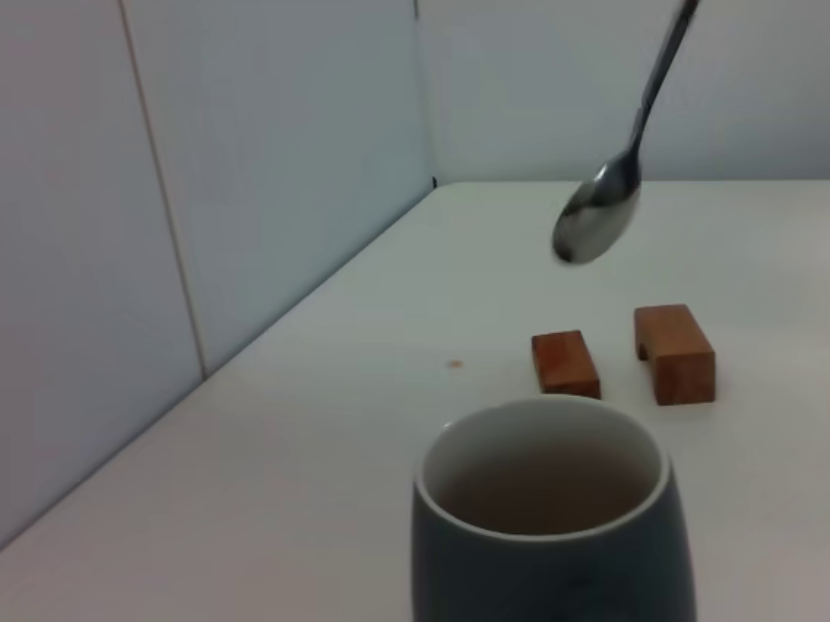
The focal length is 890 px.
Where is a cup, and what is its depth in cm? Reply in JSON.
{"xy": [547, 505], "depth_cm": 29.9}
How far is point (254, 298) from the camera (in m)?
0.59
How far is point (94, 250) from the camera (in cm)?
45.4
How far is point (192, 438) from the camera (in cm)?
47.9
